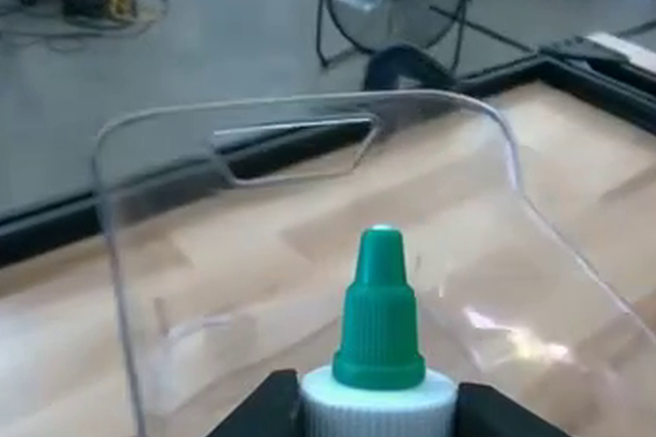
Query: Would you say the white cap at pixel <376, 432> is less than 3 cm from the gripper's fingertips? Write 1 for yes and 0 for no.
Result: 1
